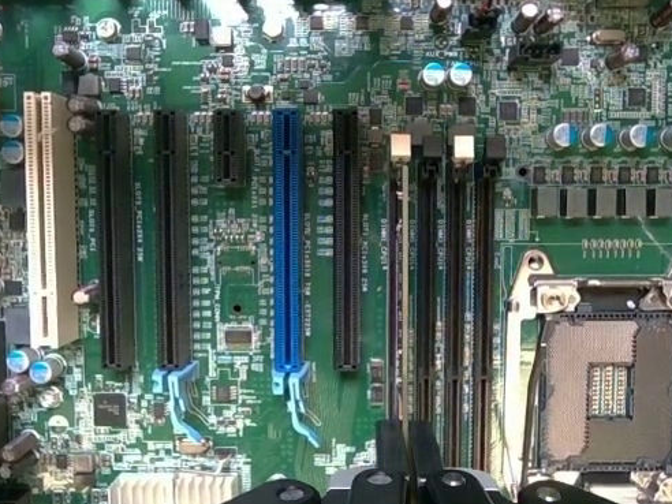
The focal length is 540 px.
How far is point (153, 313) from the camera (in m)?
0.194
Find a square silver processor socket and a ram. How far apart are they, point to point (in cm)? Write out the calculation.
Square silver processor socket: pixel (609, 380), depth: about 19.5 cm
Ram: pixel (402, 297), depth: about 19.1 cm
Offset in the image plane: about 8.2 cm
Depth offset = 19.5 - 19.1 = 0.4 cm
Distance = sqrt(offset in the image plane^2 + depth offset^2) = sqrt(8.2^2 + 0.4^2) = 8.2 cm
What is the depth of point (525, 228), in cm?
19.4
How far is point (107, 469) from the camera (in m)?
0.197
